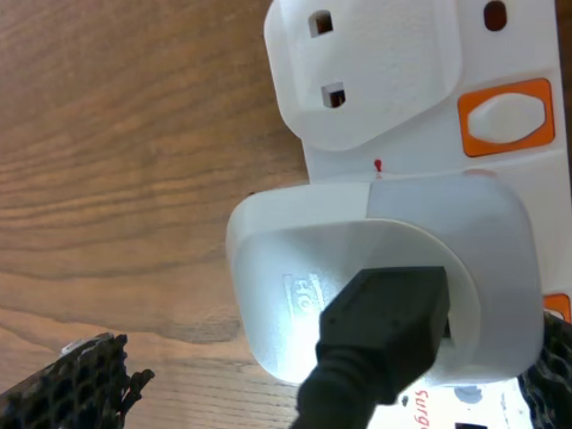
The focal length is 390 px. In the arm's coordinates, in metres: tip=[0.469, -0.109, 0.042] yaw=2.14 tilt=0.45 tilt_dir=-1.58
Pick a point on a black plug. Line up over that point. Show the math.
Black plug: pixel (384, 317)
Spot straight below the gripper: (301, 354)
Error right in the image ≈ 0.025 m
Error up in the image ≈ 0.028 m
Image right, in the arm's axes = (cos(yaw), sin(yaw)) = (cos(2.14), sin(2.14)) = (-0.539, 0.842)
Image up, in the arm's axes = (-sin(yaw), cos(yaw)) = (-0.842, -0.539)
Move = error right × image right + error up × image up = 0.025 × (-0.539, 0.842) + 0.028 × (-0.842, -0.539) = (-0.037, 0.006) m
Target = tip + move = (0.469, -0.109) + (-0.037, 0.006) = (0.432, -0.103) m
Distance to move = √((-0.037)² + 0.006²) = 0.037 m
Already lined up (within 0.02 m)? 0.037 ≥ 0.02, so no
